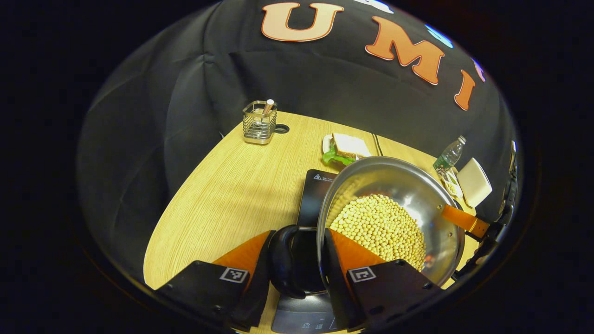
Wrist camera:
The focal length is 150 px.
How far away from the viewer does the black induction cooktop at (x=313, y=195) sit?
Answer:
The camera is 236 millimeters from the black induction cooktop at (x=313, y=195).
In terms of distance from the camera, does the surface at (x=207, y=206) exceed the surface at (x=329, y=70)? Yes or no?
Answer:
no
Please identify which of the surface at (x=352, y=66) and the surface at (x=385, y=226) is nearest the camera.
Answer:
The closer one is the surface at (x=385, y=226).
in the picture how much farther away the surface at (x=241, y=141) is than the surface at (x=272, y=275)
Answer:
Looks like 324 millimeters.
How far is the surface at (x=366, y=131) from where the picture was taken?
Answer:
The camera is 568 millimeters from the surface at (x=366, y=131).
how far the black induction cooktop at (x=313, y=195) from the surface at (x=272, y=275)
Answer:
About 170 millimeters apart.
